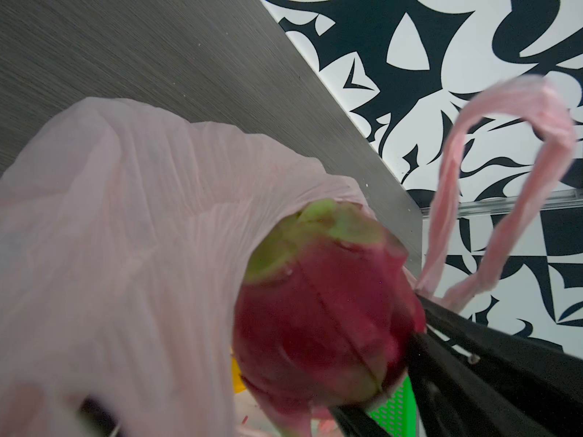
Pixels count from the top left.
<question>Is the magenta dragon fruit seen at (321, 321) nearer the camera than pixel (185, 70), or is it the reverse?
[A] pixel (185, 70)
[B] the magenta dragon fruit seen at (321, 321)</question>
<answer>[B] the magenta dragon fruit seen at (321, 321)</answer>
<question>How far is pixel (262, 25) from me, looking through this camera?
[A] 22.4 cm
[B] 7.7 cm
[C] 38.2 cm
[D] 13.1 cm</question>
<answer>[C] 38.2 cm</answer>
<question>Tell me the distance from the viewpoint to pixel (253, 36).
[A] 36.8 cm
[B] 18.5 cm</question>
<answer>[A] 36.8 cm</answer>
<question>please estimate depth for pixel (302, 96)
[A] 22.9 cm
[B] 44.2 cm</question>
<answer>[B] 44.2 cm</answer>
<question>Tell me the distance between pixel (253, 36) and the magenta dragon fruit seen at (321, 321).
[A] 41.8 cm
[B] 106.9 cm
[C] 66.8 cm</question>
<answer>[A] 41.8 cm</answer>
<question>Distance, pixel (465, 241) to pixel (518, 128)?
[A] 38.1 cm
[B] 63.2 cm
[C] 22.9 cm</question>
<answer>[A] 38.1 cm</answer>
